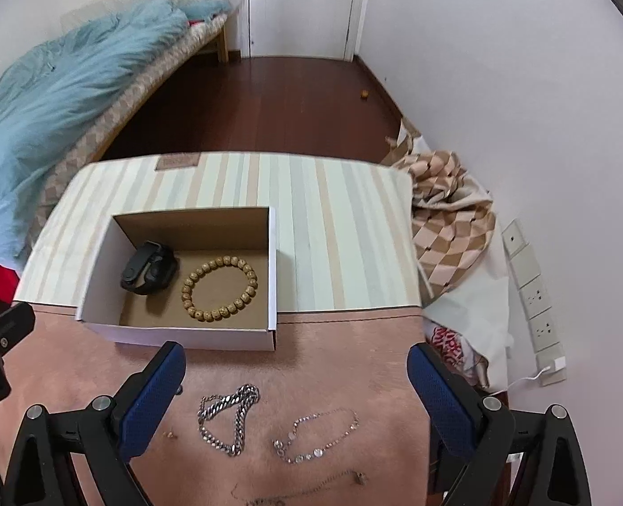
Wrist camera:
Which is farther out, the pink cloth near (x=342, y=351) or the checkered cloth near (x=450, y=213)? The checkered cloth
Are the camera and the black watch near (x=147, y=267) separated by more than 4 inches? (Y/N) Y
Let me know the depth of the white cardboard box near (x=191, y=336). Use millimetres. Roughly 198 millimetres
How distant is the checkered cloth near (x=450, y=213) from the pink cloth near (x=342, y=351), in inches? Roughly 23.4 inches
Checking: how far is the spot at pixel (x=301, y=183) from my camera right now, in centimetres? Roughly 37.6 centimetres
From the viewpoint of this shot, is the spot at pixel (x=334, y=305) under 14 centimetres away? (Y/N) N
